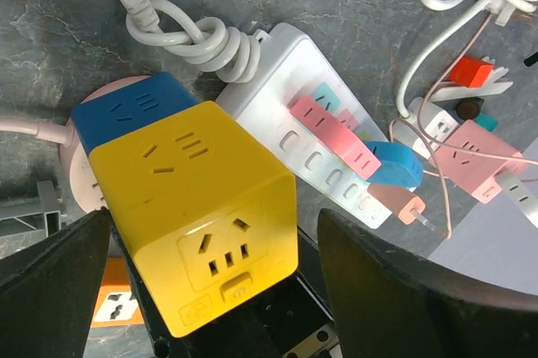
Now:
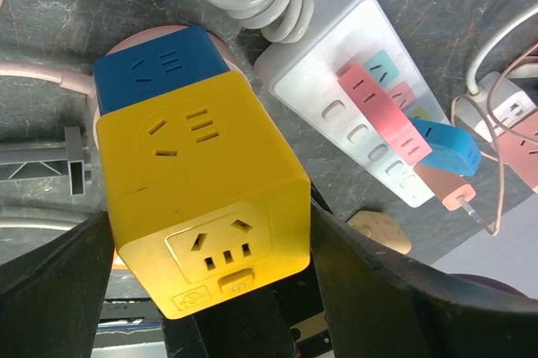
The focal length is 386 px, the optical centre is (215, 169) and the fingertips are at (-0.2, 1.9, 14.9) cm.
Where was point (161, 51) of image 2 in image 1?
[135, 94]
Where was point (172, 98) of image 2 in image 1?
[159, 127]
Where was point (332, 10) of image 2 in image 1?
[275, 51]
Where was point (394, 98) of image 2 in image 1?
[341, 123]
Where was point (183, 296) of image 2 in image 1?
[189, 307]
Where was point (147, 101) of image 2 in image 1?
[135, 132]
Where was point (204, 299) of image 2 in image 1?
[207, 311]
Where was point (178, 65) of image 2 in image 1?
[154, 104]
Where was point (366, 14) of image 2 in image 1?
[305, 52]
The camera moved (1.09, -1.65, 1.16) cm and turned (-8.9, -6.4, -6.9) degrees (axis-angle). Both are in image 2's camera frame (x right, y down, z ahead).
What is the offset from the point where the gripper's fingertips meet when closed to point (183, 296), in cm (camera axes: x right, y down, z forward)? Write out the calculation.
Match in image 1: (189, 307)
Lens distortion: small
With the camera's turn undone = (189, 307) rotated by (8.9, 6.4, 6.9) degrees = (220, 241)
Parallax in y = 241 - 296 = -55 px
Pixels from centre = 241 - 169 = 72 px
Depth = (focal length · move down - pixels from centre · move ahead) / parallax = (386 · (-1.65) - 72 · 1.16) / (-55) = (-636.9 - 83.52) / (-55) = -720.42 / (-55) = 13.1 cm
Right of the camera = (x - centre x) · depth / focal length = (183 - 215) · 13.1 / 386 = -1.1 cm
Down from the camera = (y - centre y) · depth / focal length = (296 - 169) · 13.1 / 386 = 4.3 cm
From the fingertips = (right, down, depth) - fingertips = (-1.1, 4.3, 13.1) - (-0.2, 1.9, 14.9) = (-0.9, 2.4, -1.8) cm
Would the fingertips close on that exact spot? maybe
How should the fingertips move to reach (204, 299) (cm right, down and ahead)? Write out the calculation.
Match in image 1: (207, 311)
Lens distortion: small
With the camera's turn undone = (207, 311) rotated by (8.9, 6.4, 6.9) degrees = (237, 247)
Parallax in y = 247 - 299 = -52 px
Pixels from centre = 247 - 169 = 78 px
Depth = (focal length · move down - pixels from centre · move ahead) / parallax = (386 · (-1.65) - 78 · 1.16) / (-52) = (-636.9 - 90.48) / (-52) = -727.38 / (-52) = 14.0 cm
Right of the camera = (x - centre x) · depth / focal length = (204 - 215) · 14.0 / 386 = -0.4 cm
Down from the camera = (y - centre y) · depth / focal length = (299 - 169) · 14.0 / 386 = 4.7 cm
From the fingertips = (right, down, depth) - fingertips = (-0.4, 4.7, 14.0) - (-0.2, 1.9, 14.9) = (-0.2, 2.8, -0.9) cm
Would the fingertips close on that exact spot? maybe
